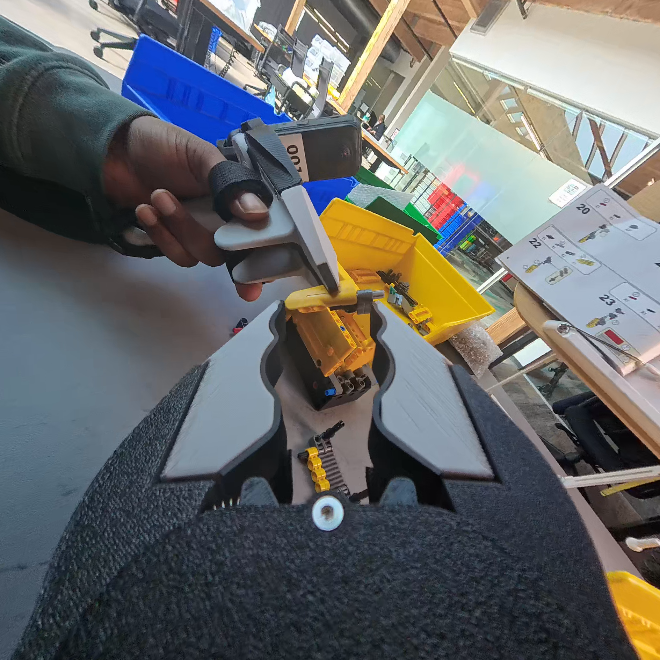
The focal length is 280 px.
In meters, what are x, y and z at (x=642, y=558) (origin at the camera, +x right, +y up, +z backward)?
(1.729, -1.268, -1.554)

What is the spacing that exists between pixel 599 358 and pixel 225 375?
0.361 m

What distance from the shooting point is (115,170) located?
18.4 cm

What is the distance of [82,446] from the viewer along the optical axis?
0.476 ft

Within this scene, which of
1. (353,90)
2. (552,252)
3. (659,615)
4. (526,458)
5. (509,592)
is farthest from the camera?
(353,90)

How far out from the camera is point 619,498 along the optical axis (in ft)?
7.226

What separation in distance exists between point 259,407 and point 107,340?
169 mm

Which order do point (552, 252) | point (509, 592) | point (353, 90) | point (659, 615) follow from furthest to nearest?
point (353, 90) > point (552, 252) > point (659, 615) > point (509, 592)

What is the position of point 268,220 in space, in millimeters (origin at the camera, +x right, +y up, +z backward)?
(-37, 65, -167)

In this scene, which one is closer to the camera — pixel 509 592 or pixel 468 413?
pixel 509 592

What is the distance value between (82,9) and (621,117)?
5.468 m

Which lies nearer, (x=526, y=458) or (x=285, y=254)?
(x=526, y=458)

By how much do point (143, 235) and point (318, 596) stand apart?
0.226 m

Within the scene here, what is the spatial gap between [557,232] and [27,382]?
0.485 metres

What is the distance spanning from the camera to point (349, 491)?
0.209 meters

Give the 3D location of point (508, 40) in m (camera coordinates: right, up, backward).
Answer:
(2.514, 4.082, -3.972)

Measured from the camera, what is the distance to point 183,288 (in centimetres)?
25.5

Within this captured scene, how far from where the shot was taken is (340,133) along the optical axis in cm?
22.9

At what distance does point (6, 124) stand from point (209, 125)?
356mm

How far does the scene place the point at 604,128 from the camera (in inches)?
136.59

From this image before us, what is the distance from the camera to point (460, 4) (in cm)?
451.5

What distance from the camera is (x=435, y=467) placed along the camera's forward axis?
63 mm

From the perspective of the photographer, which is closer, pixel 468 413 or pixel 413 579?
pixel 413 579
